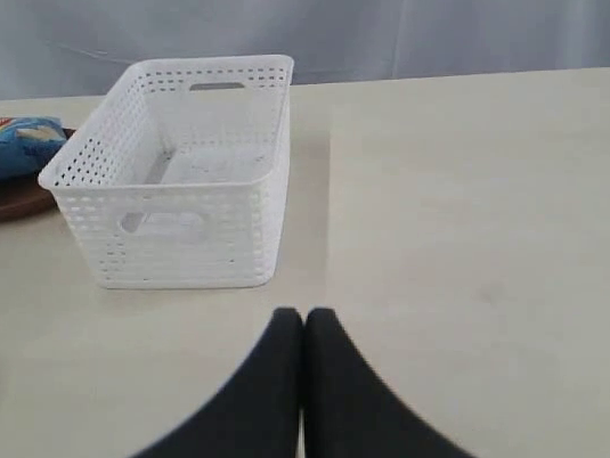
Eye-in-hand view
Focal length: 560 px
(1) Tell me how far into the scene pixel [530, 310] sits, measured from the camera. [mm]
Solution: Somewhere near 360 millimeters.
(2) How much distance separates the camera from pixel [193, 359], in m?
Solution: It's 0.342 meters away.
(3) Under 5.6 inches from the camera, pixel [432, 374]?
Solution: Nope.
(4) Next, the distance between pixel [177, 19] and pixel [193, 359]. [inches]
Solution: Roughly 31.2 inches.
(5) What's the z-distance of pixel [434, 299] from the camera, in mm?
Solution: That's 372 millimeters.
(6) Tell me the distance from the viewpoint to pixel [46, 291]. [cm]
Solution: Approximately 39.7 centimeters.
